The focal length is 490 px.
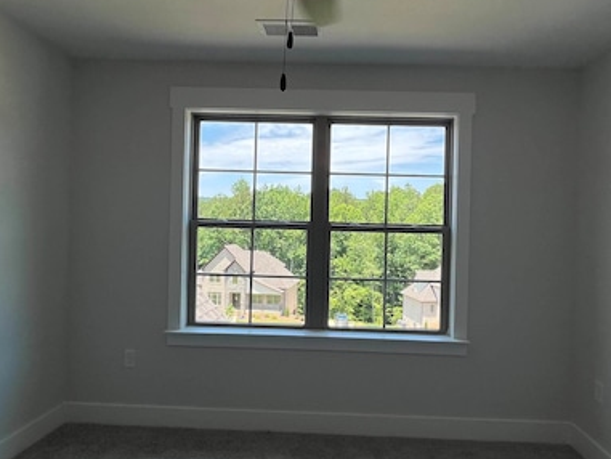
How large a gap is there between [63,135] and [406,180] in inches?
89.6

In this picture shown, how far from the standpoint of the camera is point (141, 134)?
3315mm

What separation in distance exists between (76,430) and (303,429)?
1.44 m

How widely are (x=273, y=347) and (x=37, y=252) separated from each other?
5.10ft

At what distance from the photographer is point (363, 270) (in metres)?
3.33

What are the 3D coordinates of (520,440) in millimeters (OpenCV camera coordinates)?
(1380, 1349, 3049)

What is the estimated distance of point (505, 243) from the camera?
10.2 feet

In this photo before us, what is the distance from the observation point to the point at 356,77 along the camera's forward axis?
3.17 meters

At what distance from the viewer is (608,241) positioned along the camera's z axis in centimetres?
270

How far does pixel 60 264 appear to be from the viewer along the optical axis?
3271 millimetres

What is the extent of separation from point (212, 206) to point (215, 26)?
1.20 metres

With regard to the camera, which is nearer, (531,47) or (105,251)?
(531,47)

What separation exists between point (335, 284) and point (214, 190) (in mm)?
1065

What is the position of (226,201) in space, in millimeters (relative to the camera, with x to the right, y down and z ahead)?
(-532, -193, 3416)

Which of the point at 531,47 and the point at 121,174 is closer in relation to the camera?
the point at 531,47

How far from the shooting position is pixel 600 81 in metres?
2.82

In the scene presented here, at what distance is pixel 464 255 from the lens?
3113 millimetres

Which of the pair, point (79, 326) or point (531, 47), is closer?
point (531, 47)

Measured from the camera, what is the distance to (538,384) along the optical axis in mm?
3067

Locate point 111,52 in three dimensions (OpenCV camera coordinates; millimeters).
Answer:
(-1216, -1119, 3175)

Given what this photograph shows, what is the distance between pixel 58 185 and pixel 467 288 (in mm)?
2713
